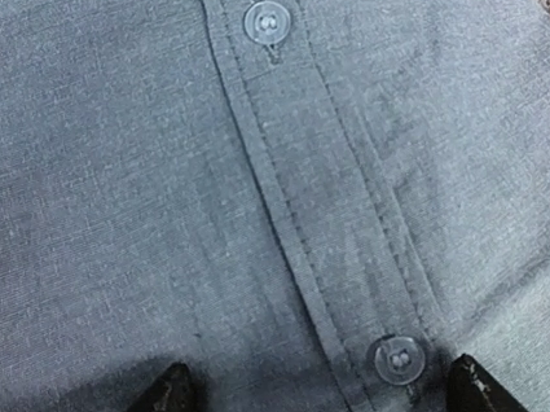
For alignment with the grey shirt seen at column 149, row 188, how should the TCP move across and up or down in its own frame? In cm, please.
Left 4.0 centimeters, up 3.9 centimeters.
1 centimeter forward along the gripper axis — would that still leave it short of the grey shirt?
Yep.
